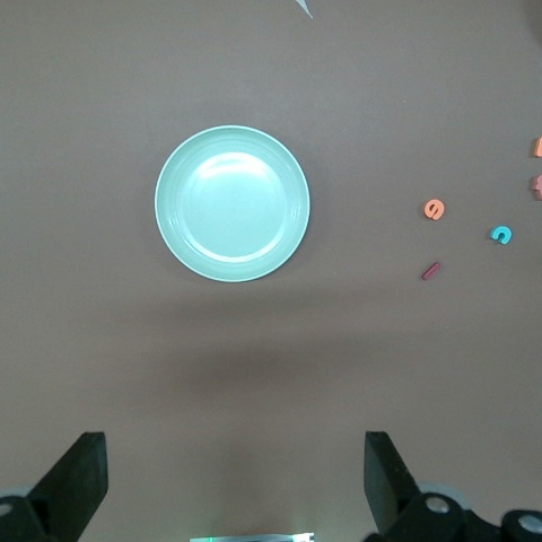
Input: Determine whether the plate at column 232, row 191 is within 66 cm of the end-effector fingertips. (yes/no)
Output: Yes
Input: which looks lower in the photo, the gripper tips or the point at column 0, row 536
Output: The point at column 0, row 536
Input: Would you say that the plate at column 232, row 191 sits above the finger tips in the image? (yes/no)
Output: Yes
